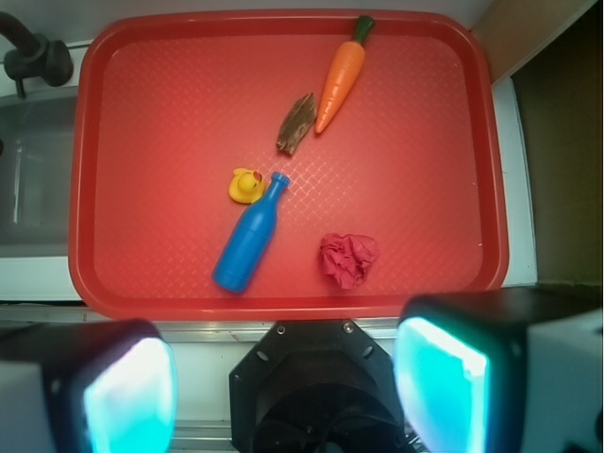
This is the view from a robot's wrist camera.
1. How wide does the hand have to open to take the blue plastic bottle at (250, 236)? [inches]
About 1.2 inches.
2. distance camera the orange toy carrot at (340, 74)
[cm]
About 29.3 centimetres.
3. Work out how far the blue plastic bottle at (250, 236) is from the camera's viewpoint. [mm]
About 266 millimetres.
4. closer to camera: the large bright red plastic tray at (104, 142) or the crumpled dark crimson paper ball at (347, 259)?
The crumpled dark crimson paper ball.
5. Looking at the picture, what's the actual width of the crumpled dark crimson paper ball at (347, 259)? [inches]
About 1.6 inches.
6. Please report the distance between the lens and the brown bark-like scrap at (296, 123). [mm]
About 289 millimetres.
